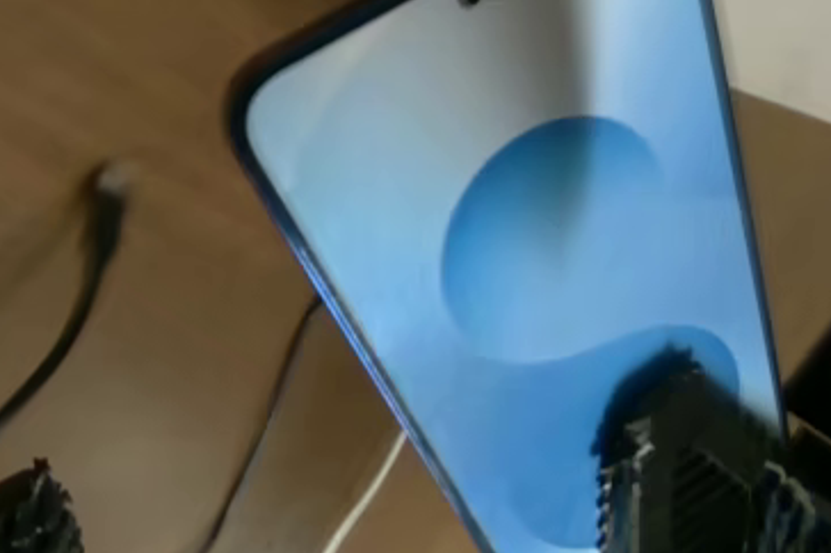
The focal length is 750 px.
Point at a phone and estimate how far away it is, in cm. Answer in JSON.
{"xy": [487, 140], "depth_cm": 11.3}
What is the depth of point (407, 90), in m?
0.105
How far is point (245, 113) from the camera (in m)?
0.099
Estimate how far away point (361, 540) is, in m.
0.662
